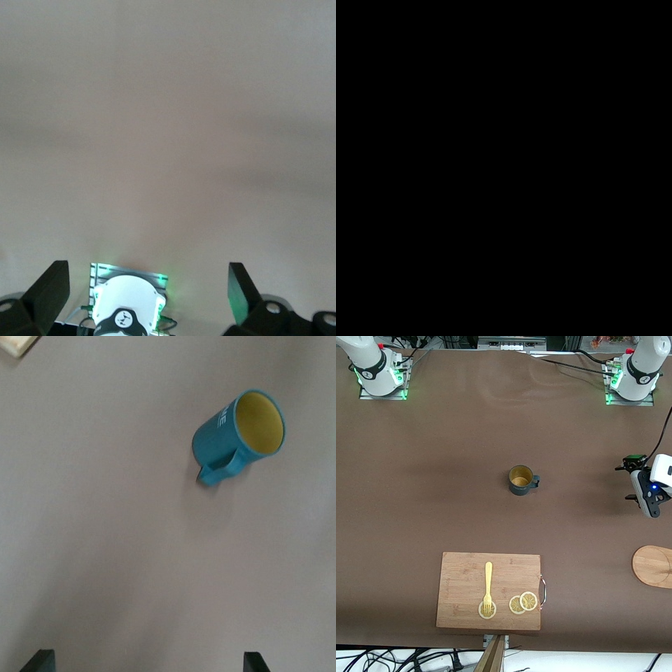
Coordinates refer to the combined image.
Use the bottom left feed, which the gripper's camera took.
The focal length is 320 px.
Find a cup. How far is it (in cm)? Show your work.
Pixel: (237, 435)
Endpoints: (195, 457), (281, 411)
Size in the image = √((281 − 195)² + (457 − 411)²) = 98 px
Real size ≈ 11.9 cm
Distance = focal length × real size / size in the image = 320 × 11.9 / 98 = 38.9 cm
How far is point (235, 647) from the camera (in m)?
0.440
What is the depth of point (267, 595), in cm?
47.6
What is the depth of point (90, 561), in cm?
36.0
